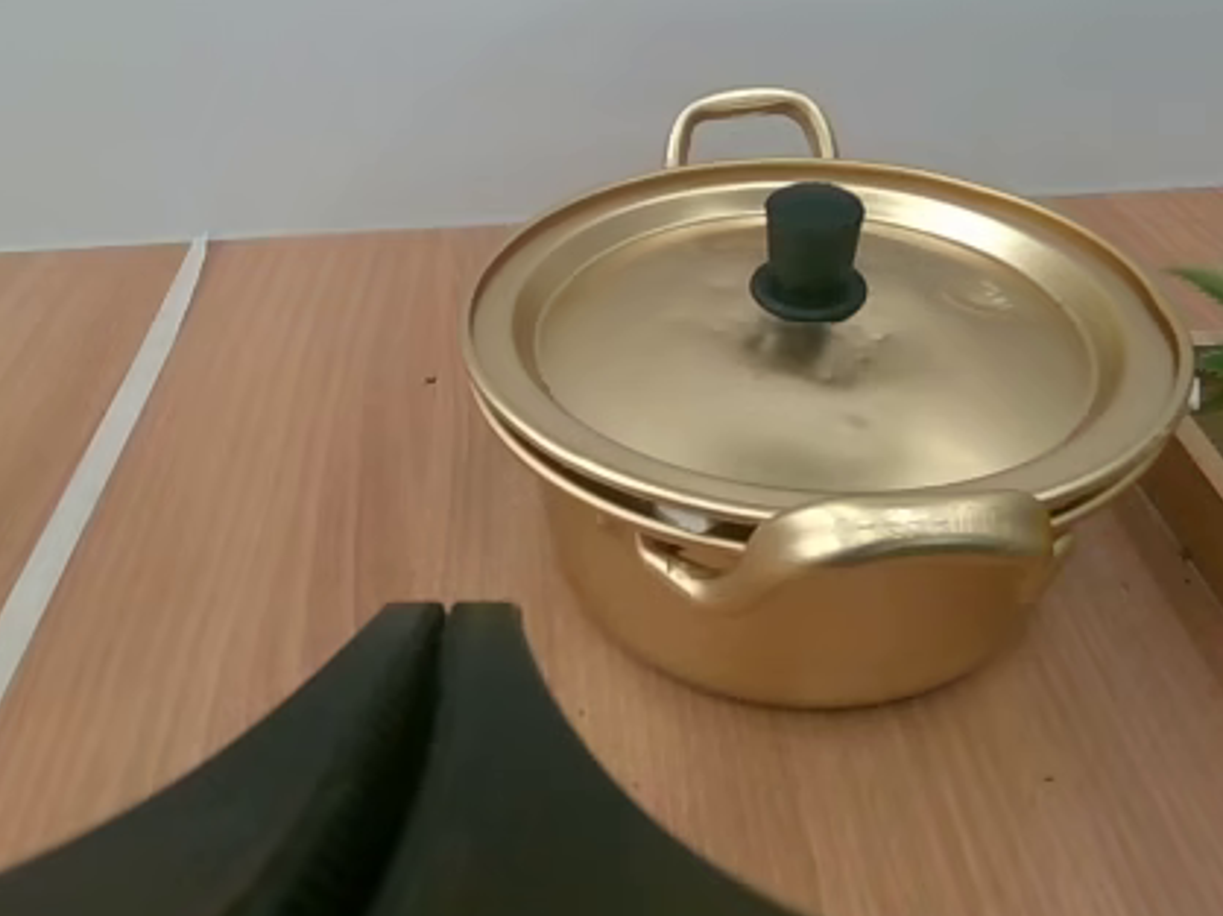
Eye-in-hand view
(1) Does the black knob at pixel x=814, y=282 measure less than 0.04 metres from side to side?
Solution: Yep.
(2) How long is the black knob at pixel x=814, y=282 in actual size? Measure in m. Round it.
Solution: That's around 0.03 metres.
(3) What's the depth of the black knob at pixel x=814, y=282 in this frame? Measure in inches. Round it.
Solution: Close to 10 inches.
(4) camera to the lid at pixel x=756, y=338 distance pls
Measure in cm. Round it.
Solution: I'd say 27 centimetres.
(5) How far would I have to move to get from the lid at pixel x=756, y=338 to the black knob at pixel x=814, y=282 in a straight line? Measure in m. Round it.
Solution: I'd say 0.02 metres.
